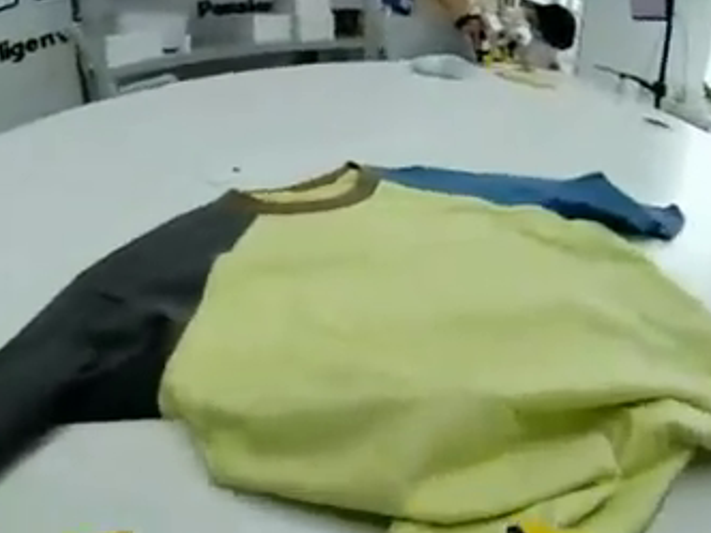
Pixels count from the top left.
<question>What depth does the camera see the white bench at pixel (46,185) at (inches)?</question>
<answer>16.1 inches or so.</answer>
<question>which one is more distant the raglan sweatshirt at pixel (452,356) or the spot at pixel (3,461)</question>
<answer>The raglan sweatshirt at pixel (452,356) is further away.</answer>
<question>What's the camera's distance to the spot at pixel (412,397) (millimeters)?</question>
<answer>177 millimeters or so.</answer>
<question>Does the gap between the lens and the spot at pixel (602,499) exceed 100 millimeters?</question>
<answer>yes</answer>
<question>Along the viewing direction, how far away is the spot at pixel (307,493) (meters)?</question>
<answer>Maybe 0.147 meters.</answer>
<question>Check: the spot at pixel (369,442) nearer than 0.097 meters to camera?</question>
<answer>no</answer>
